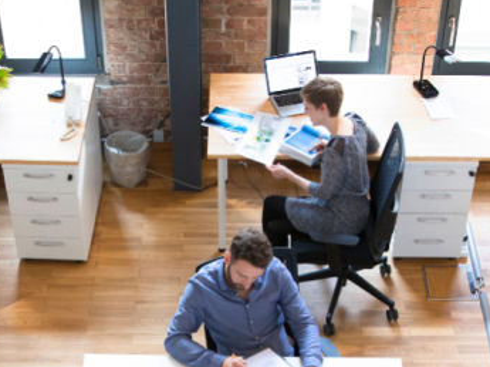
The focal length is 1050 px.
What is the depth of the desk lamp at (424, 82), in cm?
641.4
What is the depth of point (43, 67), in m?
6.54
